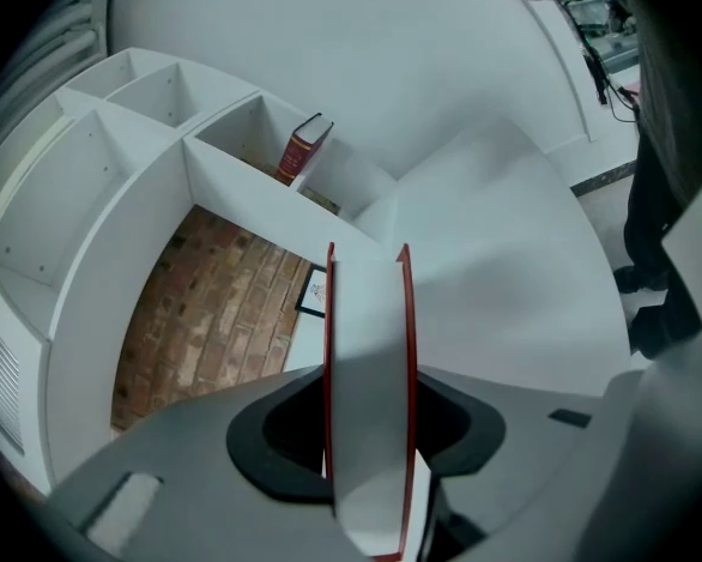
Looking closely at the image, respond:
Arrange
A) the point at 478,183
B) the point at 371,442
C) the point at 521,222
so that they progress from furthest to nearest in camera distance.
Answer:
the point at 478,183
the point at 521,222
the point at 371,442

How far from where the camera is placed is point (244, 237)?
0.545 meters

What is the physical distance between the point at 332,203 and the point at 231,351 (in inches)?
25.11

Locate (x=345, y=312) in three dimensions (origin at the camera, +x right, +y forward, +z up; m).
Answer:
(-0.002, 0.078, -0.014)

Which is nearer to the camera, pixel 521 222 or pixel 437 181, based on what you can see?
pixel 521 222

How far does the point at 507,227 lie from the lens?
190 mm

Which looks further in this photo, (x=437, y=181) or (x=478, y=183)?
(x=437, y=181)

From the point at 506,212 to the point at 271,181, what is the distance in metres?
0.401

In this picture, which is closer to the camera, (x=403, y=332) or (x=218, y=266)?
(x=403, y=332)

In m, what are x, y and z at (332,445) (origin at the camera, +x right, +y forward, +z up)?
(-0.009, 0.063, -0.071)

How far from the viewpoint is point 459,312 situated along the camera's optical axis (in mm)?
214

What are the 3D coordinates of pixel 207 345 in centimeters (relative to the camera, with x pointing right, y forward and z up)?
(-40.0, 42.4, -18.1)

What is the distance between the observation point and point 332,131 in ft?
1.407

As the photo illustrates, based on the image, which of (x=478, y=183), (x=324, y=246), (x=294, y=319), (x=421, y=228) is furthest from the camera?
(x=294, y=319)

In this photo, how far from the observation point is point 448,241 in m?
0.274

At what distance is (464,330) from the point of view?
19.9cm

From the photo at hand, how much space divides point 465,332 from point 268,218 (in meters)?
0.457

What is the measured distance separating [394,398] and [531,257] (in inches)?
8.72

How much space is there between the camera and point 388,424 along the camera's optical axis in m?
0.064

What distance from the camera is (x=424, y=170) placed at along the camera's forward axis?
1.404ft

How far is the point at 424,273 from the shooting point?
11.61 inches

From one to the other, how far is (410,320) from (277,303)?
0.555 metres

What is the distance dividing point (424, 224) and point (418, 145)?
604 mm
